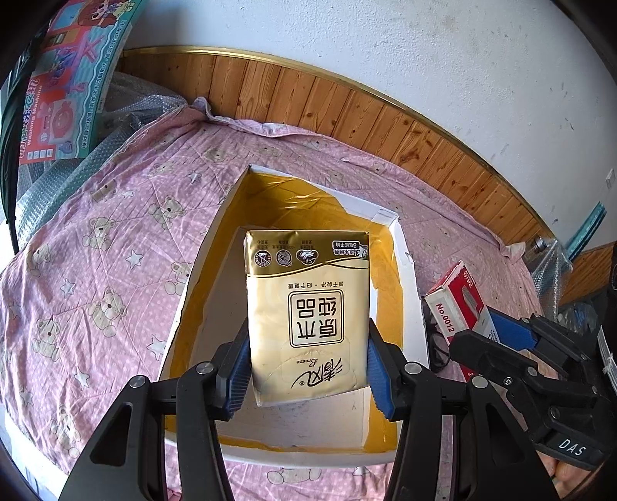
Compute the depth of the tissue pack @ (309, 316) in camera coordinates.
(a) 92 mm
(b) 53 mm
(a) 92 mm
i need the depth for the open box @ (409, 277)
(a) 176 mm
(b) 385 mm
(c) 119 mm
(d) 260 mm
(d) 260 mm
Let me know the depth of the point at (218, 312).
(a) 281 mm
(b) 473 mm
(a) 281 mm
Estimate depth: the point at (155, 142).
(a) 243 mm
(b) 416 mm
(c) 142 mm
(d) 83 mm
(b) 416 mm
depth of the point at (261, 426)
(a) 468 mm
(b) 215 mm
(b) 215 mm
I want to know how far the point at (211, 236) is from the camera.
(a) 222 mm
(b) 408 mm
(a) 222 mm
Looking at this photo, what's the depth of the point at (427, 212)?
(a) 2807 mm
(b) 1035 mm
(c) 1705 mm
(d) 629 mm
(d) 629 mm
